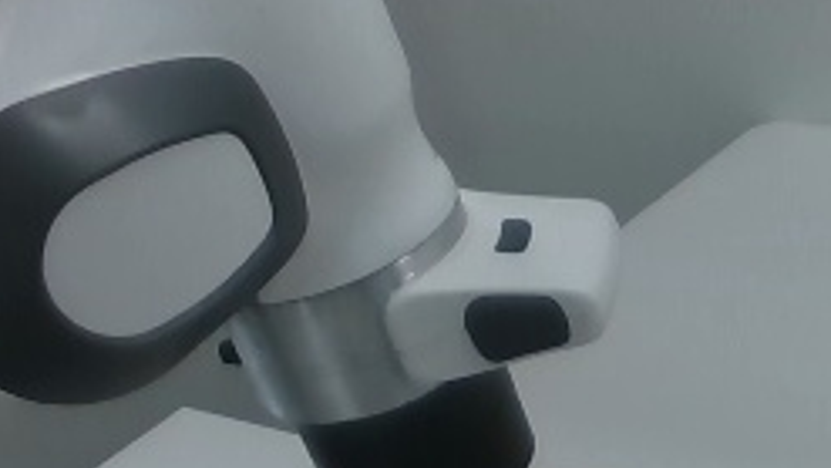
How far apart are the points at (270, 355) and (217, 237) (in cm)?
8.0
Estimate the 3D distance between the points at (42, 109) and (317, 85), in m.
0.084
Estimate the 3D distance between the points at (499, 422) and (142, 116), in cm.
17.6
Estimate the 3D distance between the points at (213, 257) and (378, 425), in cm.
11.4
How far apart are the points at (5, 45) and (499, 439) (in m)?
0.207
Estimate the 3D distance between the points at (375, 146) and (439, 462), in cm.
11.1
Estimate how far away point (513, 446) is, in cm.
70.1
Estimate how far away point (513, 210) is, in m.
0.676
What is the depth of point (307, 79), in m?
0.600
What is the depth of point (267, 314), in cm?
63.9
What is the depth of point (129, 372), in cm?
58.1
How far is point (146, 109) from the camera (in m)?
0.562
